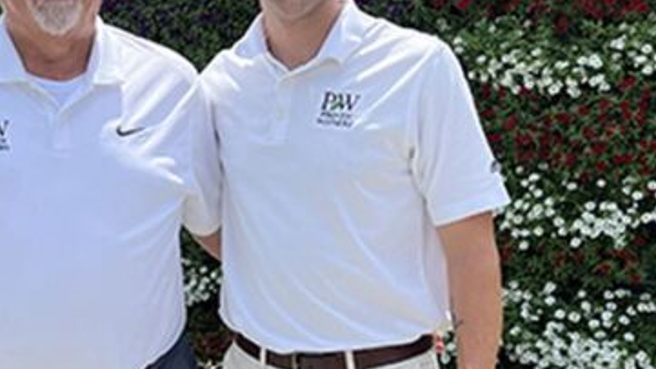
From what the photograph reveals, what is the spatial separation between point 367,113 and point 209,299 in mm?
3263

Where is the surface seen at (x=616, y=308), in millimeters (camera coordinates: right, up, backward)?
(1245, -535, -4510)

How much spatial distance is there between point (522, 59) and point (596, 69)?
0.32m

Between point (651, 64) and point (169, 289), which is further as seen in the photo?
point (651, 64)

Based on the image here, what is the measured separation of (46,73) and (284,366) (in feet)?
2.84

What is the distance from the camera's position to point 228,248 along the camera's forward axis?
2.44 metres

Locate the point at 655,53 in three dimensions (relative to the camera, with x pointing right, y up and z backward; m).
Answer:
(1.33, 0.53, -4.29)

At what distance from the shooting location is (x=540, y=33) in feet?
15.0

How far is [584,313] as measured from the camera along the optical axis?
4.55 m

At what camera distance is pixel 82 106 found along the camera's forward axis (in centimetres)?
229

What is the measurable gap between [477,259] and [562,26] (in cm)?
255

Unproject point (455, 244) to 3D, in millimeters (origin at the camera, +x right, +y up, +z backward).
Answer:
(278, -132, -2279)

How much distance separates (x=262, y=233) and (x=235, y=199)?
0.12 metres

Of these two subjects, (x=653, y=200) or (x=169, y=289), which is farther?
(x=653, y=200)

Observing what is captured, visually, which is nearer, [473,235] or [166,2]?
[473,235]

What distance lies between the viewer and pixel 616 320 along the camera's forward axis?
4497 millimetres

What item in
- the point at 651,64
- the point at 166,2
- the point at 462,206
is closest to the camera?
the point at 462,206

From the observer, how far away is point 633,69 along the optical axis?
4.37m

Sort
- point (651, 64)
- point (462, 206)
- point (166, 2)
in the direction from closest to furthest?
point (462, 206) → point (651, 64) → point (166, 2)

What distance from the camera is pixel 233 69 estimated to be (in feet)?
8.18

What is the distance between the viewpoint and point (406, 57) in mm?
2308

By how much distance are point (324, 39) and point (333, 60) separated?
0.08m

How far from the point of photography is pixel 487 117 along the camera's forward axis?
4.69m
